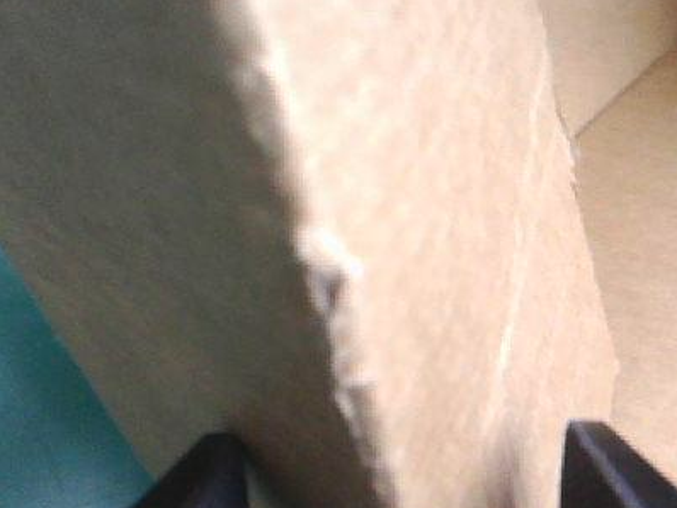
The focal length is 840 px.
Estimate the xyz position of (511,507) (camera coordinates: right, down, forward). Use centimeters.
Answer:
(2.7, 4.0, 13.1)

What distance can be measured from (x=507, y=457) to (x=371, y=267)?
5.9 centimetres

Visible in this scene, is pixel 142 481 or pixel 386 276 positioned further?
pixel 142 481

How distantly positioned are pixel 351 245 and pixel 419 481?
35 millimetres

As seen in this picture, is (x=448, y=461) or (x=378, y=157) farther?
(x=448, y=461)

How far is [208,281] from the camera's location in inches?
3.70

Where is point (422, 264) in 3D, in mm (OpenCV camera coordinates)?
(9, 1, 92)

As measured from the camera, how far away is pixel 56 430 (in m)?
0.30

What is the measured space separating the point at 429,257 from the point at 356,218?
18 mm

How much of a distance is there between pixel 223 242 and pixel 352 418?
23 millimetres

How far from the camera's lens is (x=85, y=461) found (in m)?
0.30

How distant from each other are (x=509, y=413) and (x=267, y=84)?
7.7 cm

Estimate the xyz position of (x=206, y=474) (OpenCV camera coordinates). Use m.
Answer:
(-0.016, 0.026, 0.101)

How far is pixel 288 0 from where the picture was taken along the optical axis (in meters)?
0.07

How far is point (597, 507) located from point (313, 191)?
55 millimetres

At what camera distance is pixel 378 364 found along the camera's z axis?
8.5 cm

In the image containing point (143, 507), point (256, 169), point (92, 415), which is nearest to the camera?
point (256, 169)

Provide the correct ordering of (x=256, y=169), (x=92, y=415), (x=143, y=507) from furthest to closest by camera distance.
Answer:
(x=92, y=415)
(x=143, y=507)
(x=256, y=169)

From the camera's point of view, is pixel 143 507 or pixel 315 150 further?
pixel 143 507

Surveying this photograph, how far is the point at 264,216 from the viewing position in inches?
2.91

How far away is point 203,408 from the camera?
5.09 inches

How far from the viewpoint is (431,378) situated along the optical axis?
3.82 inches

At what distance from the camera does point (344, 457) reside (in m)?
0.10
